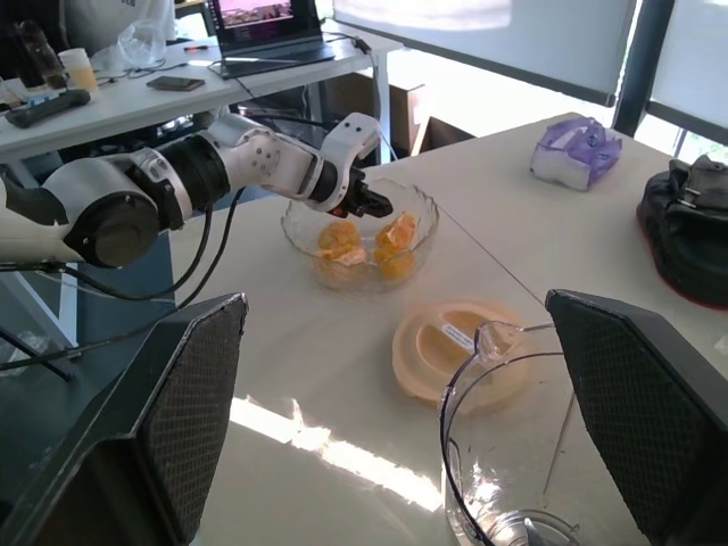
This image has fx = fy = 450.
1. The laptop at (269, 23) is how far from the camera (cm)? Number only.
133.9
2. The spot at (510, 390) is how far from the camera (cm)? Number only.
23.5
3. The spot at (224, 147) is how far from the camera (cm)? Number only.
37.7
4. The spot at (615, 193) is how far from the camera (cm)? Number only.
62.8
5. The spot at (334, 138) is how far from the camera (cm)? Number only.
48.3
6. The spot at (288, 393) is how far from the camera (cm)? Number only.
42.6
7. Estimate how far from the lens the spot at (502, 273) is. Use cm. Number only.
52.5
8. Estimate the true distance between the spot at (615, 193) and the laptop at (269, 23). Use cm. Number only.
114.0
